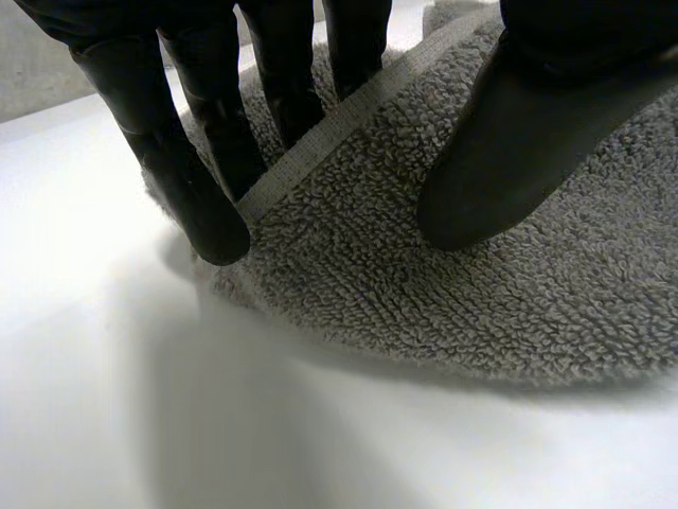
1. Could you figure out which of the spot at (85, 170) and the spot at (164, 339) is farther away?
My answer is the spot at (85, 170).
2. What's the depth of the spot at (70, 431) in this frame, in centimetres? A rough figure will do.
The depth is 23 cm.
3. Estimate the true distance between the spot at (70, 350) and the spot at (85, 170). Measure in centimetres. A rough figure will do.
Roughly 24 cm in a straight line.
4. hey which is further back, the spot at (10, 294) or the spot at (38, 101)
The spot at (38, 101) is the more distant one.
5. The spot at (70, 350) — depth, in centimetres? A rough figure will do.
It's about 27 cm away.
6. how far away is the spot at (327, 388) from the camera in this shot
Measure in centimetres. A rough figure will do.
It's roughly 24 cm from the lens.
